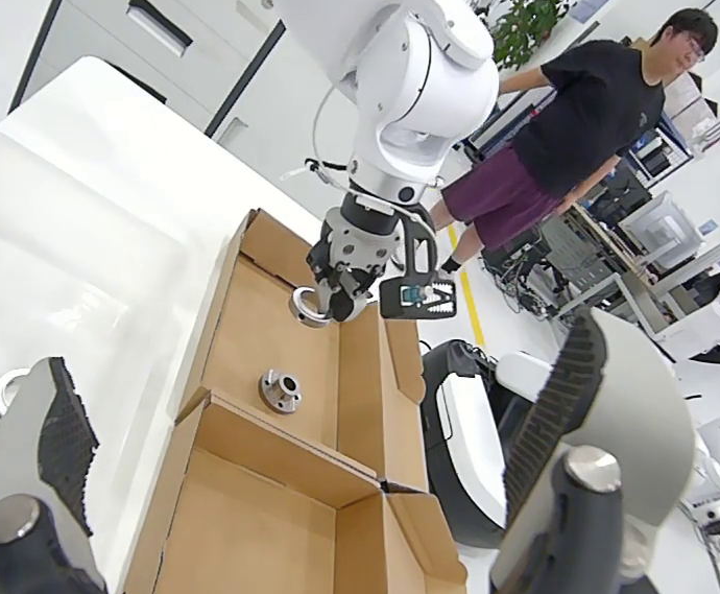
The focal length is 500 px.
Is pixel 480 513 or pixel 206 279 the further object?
pixel 480 513

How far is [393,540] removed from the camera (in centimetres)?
49.9

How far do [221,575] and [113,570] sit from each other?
0.09 meters

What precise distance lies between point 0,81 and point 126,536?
5.968 feet

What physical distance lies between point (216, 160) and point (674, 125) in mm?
4882

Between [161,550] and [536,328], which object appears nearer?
[161,550]

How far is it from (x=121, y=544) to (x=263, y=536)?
0.14m

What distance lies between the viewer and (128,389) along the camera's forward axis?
1.485 feet

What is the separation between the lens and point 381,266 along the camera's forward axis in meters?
0.53

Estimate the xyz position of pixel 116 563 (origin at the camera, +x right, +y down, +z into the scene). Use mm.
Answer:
(-183, 198, 354)

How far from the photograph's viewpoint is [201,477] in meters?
0.45

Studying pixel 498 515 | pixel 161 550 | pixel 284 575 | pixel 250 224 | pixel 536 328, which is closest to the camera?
pixel 161 550

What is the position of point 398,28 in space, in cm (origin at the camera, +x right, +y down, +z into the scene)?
(2.5, -19.6, 37.8)

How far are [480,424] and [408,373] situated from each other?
94.4cm

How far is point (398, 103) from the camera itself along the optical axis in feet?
1.28

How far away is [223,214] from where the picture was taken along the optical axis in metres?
0.73

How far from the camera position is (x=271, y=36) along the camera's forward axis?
983mm

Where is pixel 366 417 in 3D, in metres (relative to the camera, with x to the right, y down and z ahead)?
(0.003, 0.147, 0.614)

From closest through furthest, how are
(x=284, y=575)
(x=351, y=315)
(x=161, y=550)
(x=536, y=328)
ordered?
1. (x=161, y=550)
2. (x=284, y=575)
3. (x=351, y=315)
4. (x=536, y=328)

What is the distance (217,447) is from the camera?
466 mm

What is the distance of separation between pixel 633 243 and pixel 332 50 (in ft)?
15.35

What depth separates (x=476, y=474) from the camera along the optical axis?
5.134 feet
